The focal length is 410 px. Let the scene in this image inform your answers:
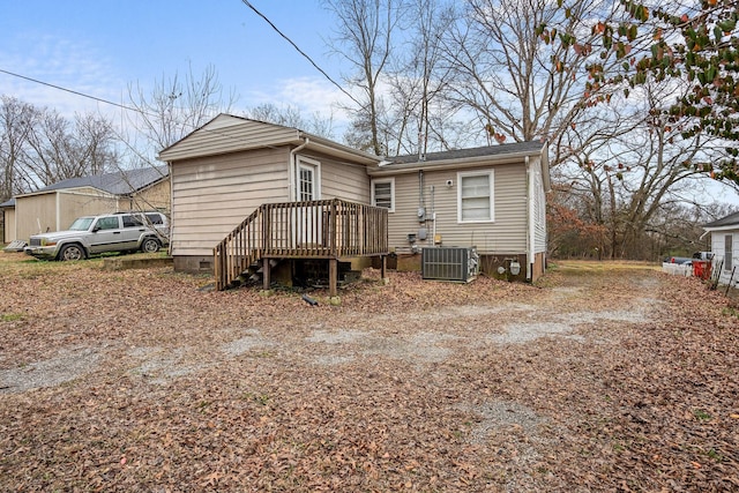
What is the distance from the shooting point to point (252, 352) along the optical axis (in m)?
4.59

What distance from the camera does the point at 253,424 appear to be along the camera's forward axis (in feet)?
9.46

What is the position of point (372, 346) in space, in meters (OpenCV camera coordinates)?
(0.03, 1.19, 4.89)

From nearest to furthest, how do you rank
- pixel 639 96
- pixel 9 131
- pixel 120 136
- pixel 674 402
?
pixel 674 402, pixel 639 96, pixel 120 136, pixel 9 131

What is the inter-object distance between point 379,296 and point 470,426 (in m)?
5.26

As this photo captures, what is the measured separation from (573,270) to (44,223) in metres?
22.5

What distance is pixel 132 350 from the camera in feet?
15.4

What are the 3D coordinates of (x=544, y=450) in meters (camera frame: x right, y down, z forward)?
(1.09, 1.27, 2.56)

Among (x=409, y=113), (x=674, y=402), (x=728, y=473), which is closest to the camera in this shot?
(x=728, y=473)

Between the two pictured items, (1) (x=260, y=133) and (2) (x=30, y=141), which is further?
(2) (x=30, y=141)

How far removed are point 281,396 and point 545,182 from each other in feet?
45.4

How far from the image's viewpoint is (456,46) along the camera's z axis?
20.5 metres

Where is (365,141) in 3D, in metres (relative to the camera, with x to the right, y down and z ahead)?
(-0.22, -5.83, 22.84)

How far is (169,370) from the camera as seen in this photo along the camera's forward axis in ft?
13.1

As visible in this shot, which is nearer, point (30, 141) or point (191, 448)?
point (191, 448)

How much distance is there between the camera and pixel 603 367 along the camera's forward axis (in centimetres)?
414

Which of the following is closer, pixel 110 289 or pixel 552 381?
pixel 552 381

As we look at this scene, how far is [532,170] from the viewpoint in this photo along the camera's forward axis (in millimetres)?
10609

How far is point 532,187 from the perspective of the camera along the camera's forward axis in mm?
10477

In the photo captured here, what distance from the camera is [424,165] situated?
11.5 m

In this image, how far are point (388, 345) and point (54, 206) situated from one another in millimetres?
19293

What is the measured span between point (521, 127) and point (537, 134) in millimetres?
1342

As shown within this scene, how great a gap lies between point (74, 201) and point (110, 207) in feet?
4.85
